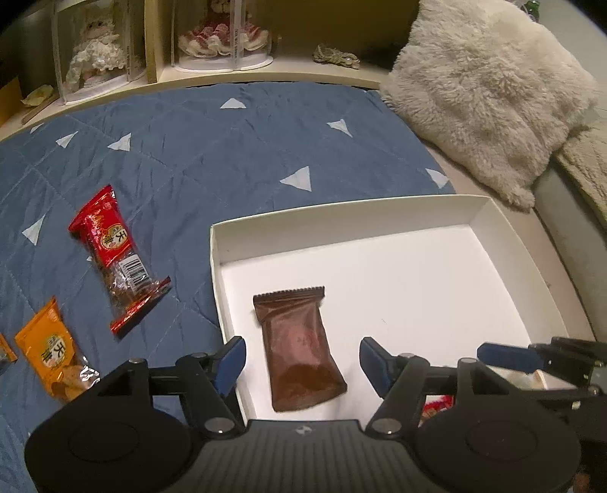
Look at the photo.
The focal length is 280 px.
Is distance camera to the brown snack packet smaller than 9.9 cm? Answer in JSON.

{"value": false}

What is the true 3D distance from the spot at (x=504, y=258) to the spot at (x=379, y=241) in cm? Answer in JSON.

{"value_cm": 16.7}

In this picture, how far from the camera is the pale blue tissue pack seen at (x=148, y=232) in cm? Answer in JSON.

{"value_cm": null}

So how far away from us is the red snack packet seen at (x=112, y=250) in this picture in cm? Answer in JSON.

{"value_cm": 19.1}

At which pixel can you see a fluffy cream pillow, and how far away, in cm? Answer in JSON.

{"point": [485, 90], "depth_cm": 29.7}

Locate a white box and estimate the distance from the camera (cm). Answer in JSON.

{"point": [504, 224], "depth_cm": 27.1}

